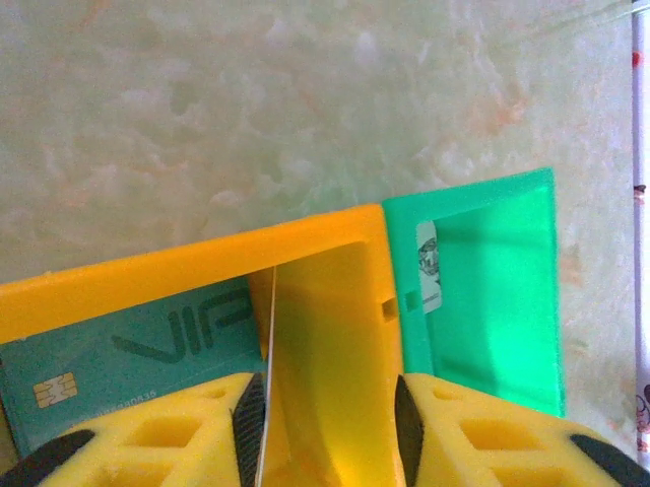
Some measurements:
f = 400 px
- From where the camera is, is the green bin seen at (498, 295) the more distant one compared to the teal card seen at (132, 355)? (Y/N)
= Y
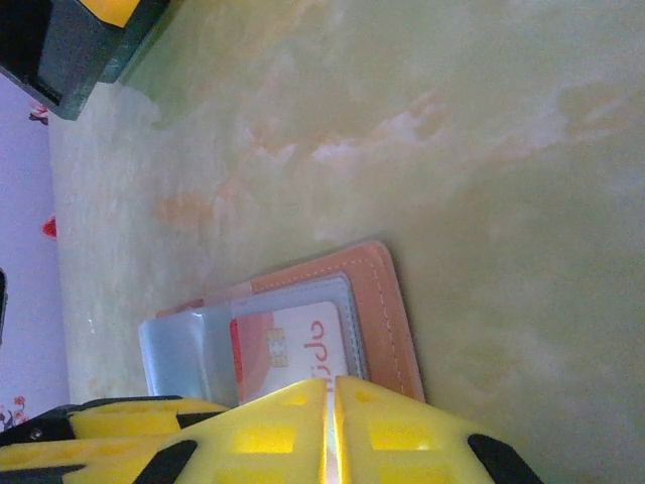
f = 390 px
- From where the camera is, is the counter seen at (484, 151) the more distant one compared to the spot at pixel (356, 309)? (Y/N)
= N
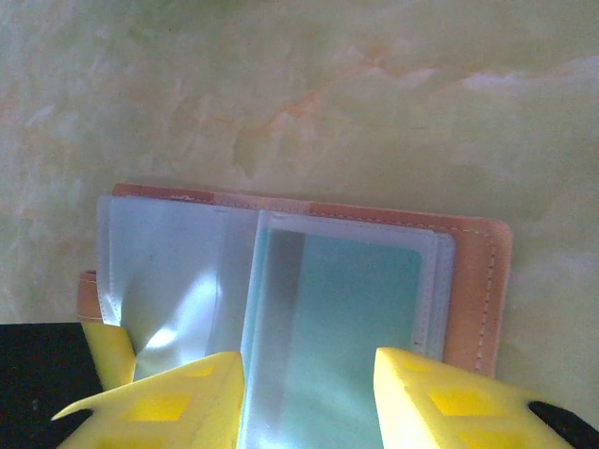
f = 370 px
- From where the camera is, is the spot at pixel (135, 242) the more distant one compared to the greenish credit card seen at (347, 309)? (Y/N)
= Y
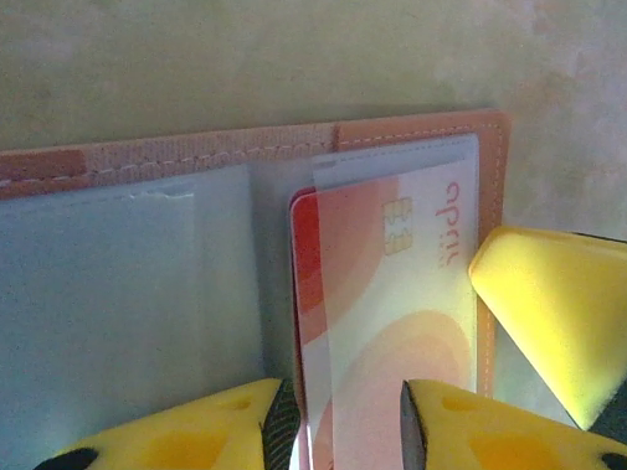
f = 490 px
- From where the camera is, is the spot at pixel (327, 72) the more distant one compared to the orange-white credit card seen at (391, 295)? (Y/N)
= N
